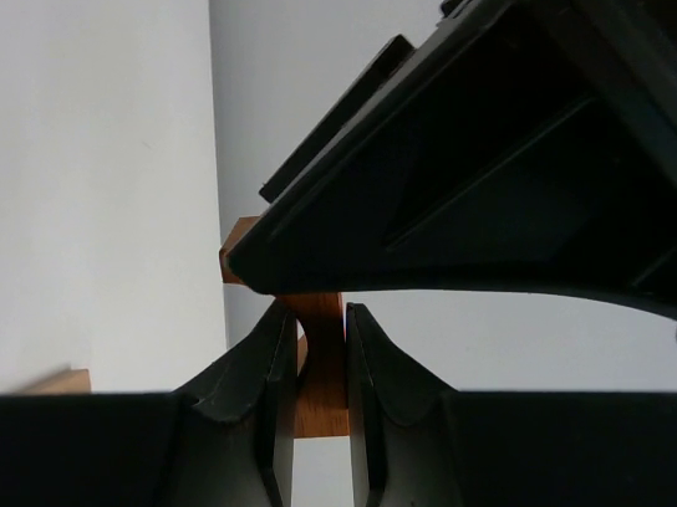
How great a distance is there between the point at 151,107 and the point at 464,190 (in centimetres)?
45.6

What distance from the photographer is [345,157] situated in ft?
0.330

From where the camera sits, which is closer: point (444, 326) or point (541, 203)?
point (541, 203)

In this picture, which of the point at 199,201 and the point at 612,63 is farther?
the point at 199,201

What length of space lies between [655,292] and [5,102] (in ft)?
1.144

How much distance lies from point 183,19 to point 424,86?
0.590 metres

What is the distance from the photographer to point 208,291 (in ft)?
1.895

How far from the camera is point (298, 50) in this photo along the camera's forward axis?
0.733 metres

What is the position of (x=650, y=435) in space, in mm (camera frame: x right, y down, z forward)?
(20, 12, 32)

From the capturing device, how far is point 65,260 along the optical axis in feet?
1.101

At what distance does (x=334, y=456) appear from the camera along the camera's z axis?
65.7cm

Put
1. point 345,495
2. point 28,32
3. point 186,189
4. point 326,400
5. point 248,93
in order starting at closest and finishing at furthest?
point 326,400 < point 28,32 < point 186,189 < point 345,495 < point 248,93

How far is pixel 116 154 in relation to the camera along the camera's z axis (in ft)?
1.349

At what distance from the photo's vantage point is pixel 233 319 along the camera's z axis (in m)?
0.693

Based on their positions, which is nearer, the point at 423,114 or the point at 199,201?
the point at 423,114

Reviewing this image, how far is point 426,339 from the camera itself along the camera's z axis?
65.9 centimetres

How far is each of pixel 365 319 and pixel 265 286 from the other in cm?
2.7

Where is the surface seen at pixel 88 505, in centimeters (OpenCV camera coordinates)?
(-1.5, 1.5, 2.9)

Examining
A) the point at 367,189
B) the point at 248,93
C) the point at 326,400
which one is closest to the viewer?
the point at 367,189

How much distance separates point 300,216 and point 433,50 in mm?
43

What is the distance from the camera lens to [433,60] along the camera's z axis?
90 mm

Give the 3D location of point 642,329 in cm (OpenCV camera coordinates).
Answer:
(38.4, 9.6, 62.2)

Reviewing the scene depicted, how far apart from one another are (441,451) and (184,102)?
0.595 metres
